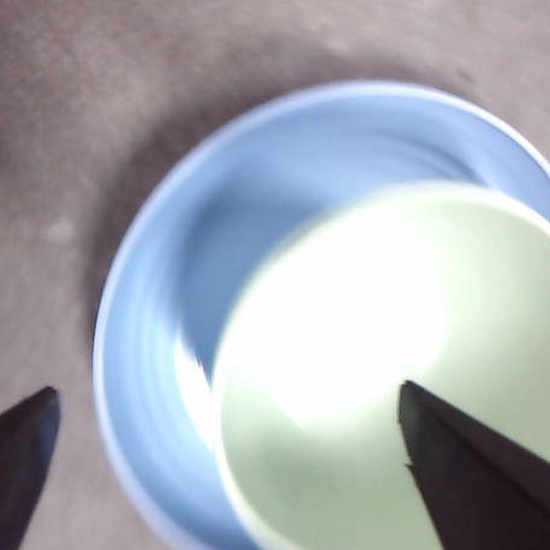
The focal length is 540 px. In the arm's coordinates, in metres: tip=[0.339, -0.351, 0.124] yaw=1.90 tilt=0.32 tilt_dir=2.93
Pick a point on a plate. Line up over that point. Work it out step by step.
Plate: pixel (187, 256)
Going straight down, the gripper lands at: (195, 324)
Offset right in the image ≈ -0.004 m
Offset up in the image ≈ 0.027 m
Image right, in the arm's axes = (cos(yaw), sin(yaw)) = (cos(1.90), sin(1.90)) = (-0.323, 0.946)
Image up, in the arm's axes = (-sin(yaw), cos(yaw)) = (-0.946, -0.323)
Move = offset right × image right + offset up × image up = -0.004 × (-0.323, 0.946) + 0.027 × (-0.946, -0.323) = (-0.024, -0.013) m
Goal = tip + move = (0.339, -0.351) + (-0.024, -0.013) = (0.315, -0.364) m
Length of the move = √((-0.024)² + (-0.013)²) = 0.027 m
Lined up to begin with (within 0.02 m)? 0.027 ≥ 0.02, so no
